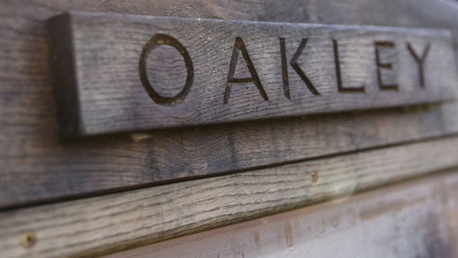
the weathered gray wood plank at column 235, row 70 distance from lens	64.9 centimeters.
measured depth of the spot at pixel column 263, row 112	66.2 centimeters.
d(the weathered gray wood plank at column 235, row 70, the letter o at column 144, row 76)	8.9 centimeters.
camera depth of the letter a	65.9 centimeters.
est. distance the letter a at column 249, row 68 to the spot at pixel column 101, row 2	13.6 centimeters.
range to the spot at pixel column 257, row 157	66.8 centimeters.
